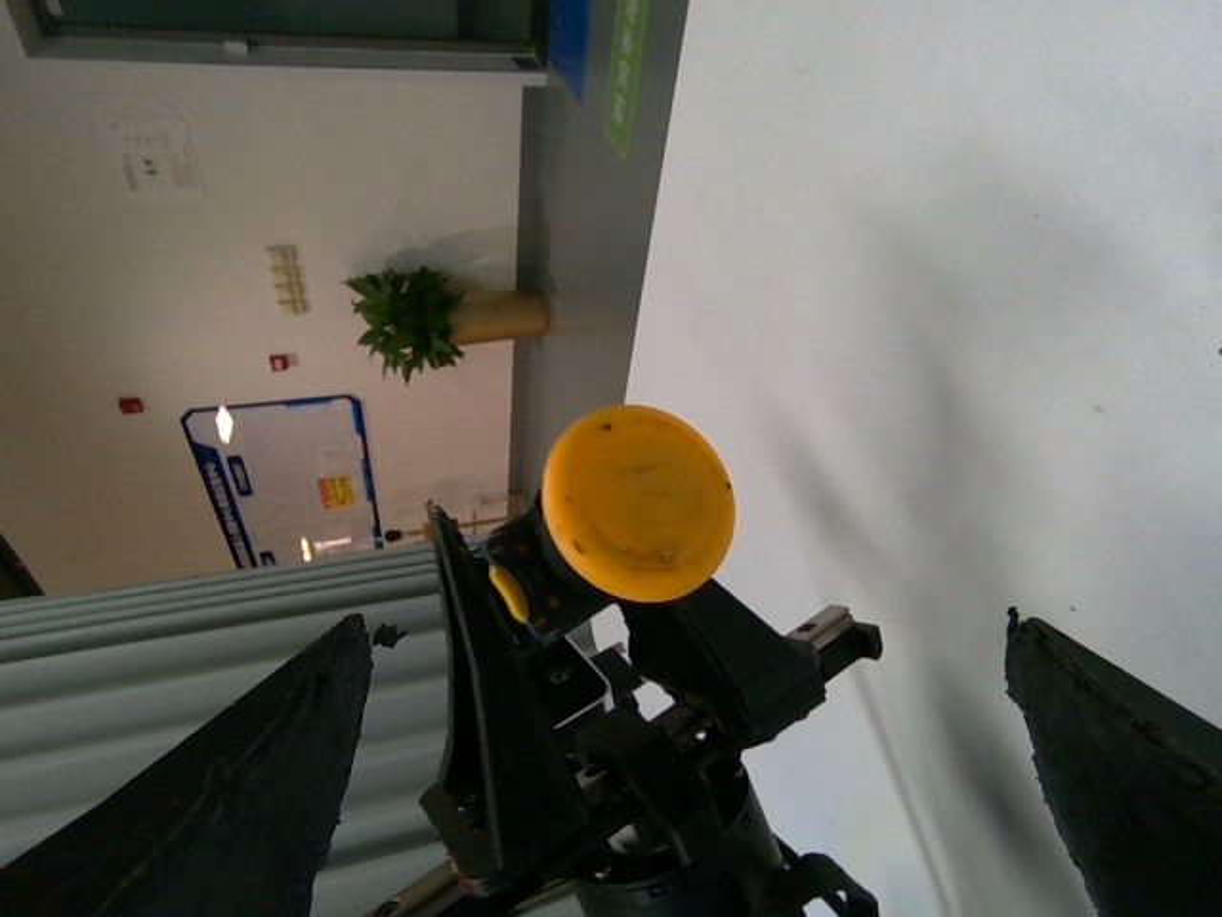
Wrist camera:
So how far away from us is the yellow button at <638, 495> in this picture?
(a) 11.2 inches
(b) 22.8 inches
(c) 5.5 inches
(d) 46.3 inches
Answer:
(c) 5.5 inches
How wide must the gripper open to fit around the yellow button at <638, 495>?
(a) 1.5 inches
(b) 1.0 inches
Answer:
(a) 1.5 inches
